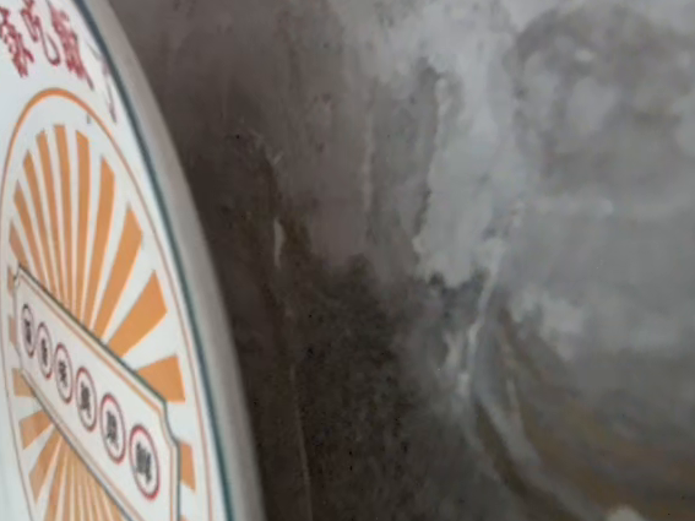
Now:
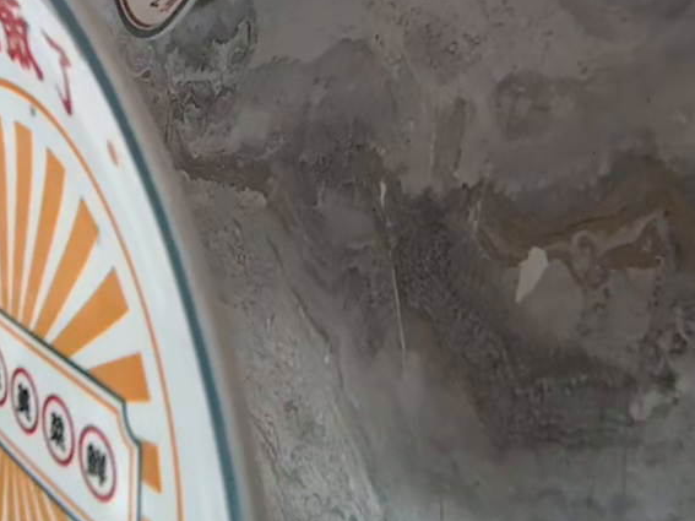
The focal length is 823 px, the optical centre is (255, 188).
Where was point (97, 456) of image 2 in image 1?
moved
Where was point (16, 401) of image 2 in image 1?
moved
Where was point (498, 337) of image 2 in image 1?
out of view
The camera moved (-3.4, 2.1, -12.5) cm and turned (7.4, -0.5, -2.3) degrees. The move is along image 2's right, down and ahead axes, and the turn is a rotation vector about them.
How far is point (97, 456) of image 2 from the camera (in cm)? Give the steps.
Same point in image 1: it moved, so can't triangulate
Depth by eye ≈ 13.3 cm
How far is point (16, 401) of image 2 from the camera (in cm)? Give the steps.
Same point in image 1: it moved, so can't triangulate
Depth by eye ≈ 15.8 cm
